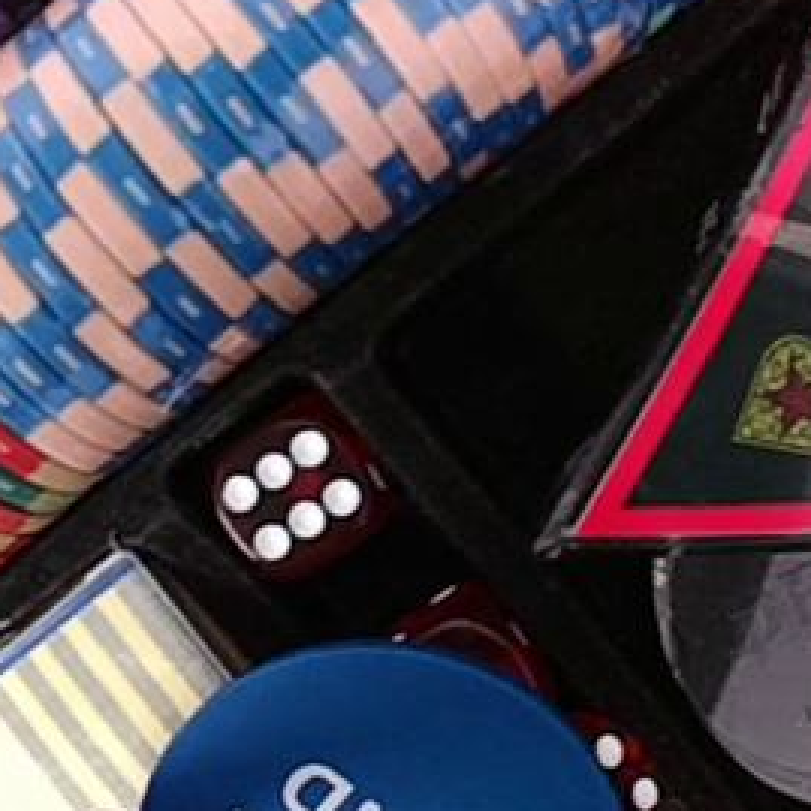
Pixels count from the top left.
To pick up the red dice at <302, 492>, how wide is it across? Answer in mm.
Answer:
16
Depth of the red dice at <302, 492> from the viewer? Answer in mm.
Answer:
103
